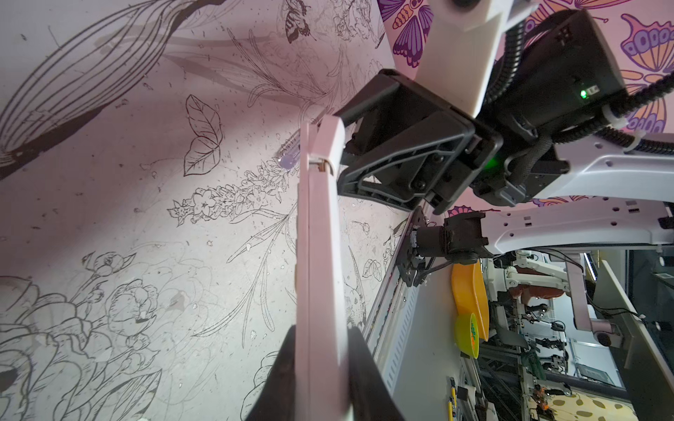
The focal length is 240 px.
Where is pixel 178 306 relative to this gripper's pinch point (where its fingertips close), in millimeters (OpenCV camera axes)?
(-106, 19, 82)

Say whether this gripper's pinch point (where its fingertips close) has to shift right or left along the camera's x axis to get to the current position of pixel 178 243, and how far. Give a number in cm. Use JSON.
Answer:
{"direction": "left", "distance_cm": 10.9}

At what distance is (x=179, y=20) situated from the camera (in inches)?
7.88

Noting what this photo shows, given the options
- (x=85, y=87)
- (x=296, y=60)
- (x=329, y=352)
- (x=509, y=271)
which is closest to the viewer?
(x=329, y=352)

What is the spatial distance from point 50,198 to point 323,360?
173 millimetres

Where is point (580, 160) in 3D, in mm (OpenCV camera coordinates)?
(246, -41, 226)

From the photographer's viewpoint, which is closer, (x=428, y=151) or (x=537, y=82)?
(x=428, y=151)

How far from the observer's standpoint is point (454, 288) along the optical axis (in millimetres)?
734

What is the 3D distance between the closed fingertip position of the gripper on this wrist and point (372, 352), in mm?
329

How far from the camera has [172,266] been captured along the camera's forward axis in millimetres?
176

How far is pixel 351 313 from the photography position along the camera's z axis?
0.341 meters

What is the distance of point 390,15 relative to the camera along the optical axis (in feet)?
2.000

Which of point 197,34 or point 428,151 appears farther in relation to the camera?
point 197,34

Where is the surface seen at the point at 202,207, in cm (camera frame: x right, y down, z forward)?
(-10.0, 0.1, 19.7)

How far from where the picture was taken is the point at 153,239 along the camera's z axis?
169mm

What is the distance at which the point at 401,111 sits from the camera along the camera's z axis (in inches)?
6.63

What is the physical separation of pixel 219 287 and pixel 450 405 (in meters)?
0.694

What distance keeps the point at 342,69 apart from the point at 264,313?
36.6cm

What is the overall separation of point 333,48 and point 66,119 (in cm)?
35.4

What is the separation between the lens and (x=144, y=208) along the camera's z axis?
167 mm

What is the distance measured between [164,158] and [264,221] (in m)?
0.099

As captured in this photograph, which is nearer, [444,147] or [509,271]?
[444,147]

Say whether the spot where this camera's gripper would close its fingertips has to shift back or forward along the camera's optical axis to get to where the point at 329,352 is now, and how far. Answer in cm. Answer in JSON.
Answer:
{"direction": "back", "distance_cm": 2.3}

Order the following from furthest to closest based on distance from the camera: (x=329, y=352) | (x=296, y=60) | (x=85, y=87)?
(x=296, y=60)
(x=85, y=87)
(x=329, y=352)

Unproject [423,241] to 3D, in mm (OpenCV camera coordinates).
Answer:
(214, 71, 504)

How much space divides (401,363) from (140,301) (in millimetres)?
438

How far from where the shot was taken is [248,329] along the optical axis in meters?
0.216
